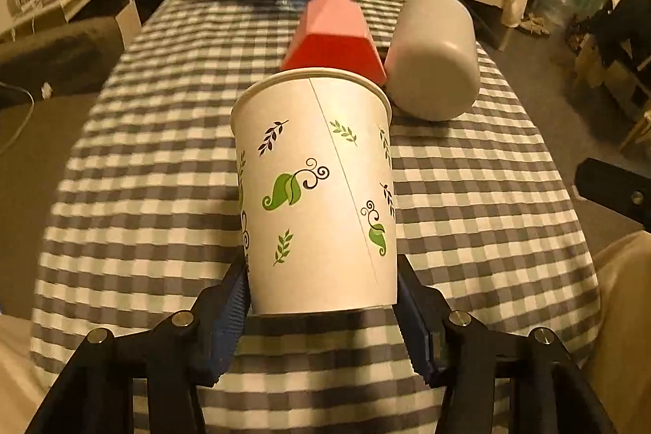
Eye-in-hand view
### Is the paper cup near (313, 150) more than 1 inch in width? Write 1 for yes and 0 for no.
1

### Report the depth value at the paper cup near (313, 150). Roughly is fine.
approximately 10 centimeters

